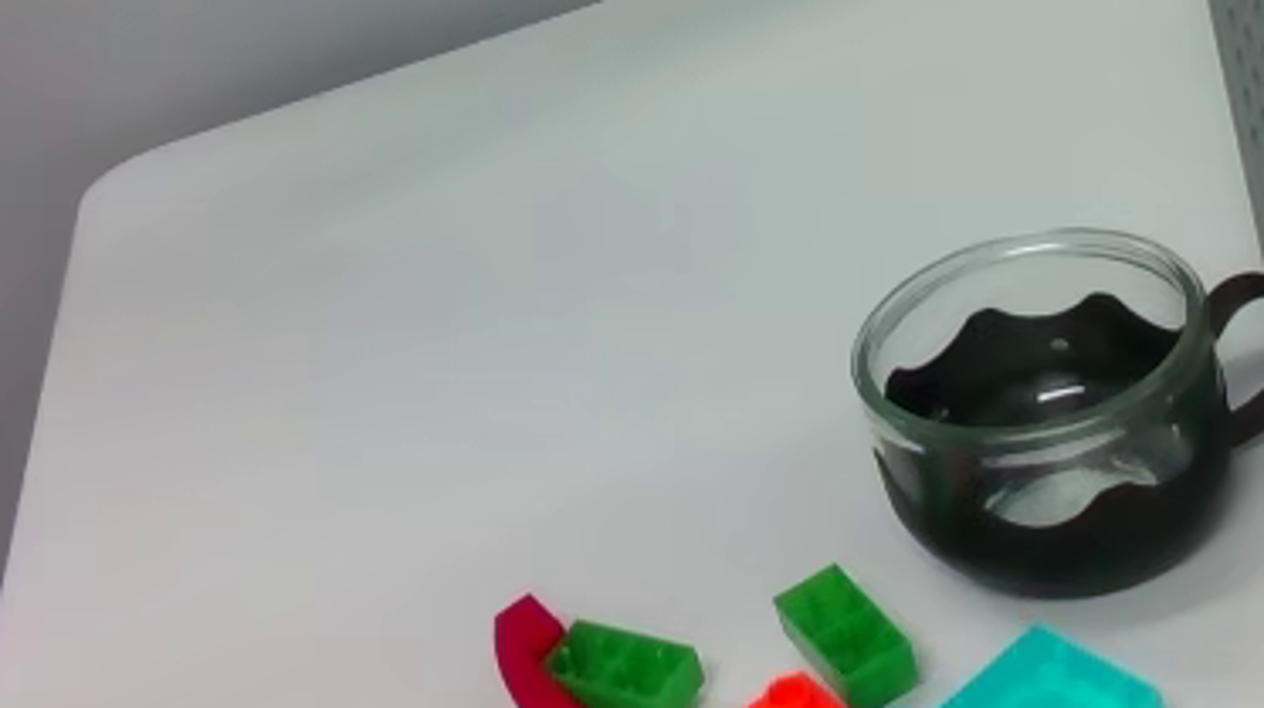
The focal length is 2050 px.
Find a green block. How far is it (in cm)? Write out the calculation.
Location: (852, 641)
Endpoints: (800, 586), (900, 696)
Span in pixels = √((900 - 800)² + (696 - 586)²) = 149 px
Physical span ≈ 3.2 cm
Distance = focal length × physical span / span in pixels = 2050 × 3.2 / 149 = 44.0 cm
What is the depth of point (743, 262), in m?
0.576
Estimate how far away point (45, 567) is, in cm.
53.2
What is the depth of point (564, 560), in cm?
47.9
